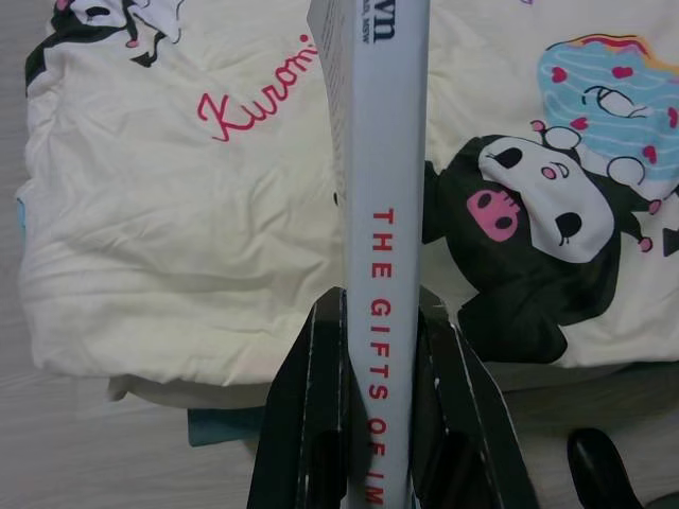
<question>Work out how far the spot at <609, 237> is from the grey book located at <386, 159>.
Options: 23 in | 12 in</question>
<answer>12 in</answer>
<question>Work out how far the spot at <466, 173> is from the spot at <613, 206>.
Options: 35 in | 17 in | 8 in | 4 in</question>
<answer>4 in</answer>
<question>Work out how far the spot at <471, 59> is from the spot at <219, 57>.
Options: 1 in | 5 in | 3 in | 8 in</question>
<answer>8 in</answer>
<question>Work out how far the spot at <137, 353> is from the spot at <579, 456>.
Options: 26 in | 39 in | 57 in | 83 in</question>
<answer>26 in</answer>
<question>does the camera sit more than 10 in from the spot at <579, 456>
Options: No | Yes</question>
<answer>Yes</answer>
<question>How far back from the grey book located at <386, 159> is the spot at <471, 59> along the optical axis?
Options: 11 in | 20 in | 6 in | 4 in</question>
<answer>11 in</answer>
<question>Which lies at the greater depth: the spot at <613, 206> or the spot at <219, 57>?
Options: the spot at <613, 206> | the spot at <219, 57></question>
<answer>the spot at <219, 57></answer>
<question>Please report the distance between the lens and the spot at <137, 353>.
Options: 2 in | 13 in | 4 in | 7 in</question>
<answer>13 in</answer>
